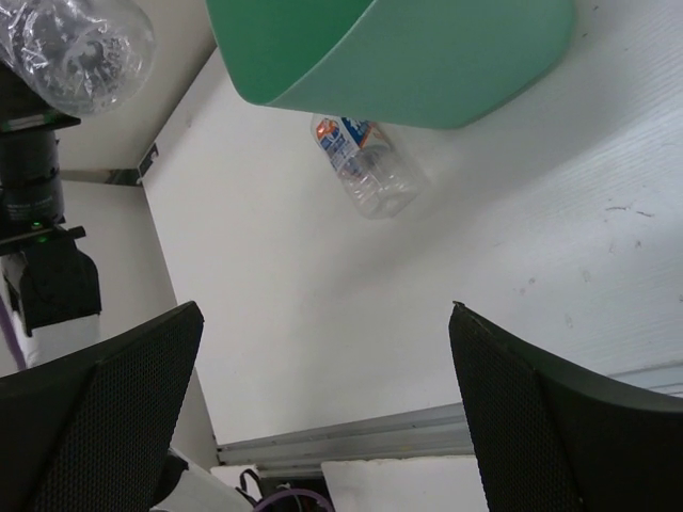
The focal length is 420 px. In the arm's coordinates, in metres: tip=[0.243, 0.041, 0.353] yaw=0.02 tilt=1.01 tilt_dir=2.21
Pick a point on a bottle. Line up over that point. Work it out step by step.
Bottle: pixel (378, 180)
Spot straight below the gripper: (579, 249)
Error right in the image ~ -0.223 m
Error up in the image ~ 0.072 m
Image right, in the arm's axes = (cos(yaw), sin(yaw)) = (cos(0.02), sin(0.02)) = (1.000, 0.020)
Image up, in the arm's axes = (-sin(yaw), cos(yaw)) = (-0.020, 1.000)
Move = error right * image right + error up * image up = -0.223 * (1.000, 0.020) + 0.072 * (-0.020, 1.000) = (-0.224, 0.068) m
New position = tip + move = (0.243, 0.041) + (-0.224, 0.068) = (0.019, 0.109) m
Distance to move = sqrt((-0.224)**2 + 0.068**2) = 0.234 m
Lined up before the move (within 0.02 m)? 0.234 >= 0.02, so no
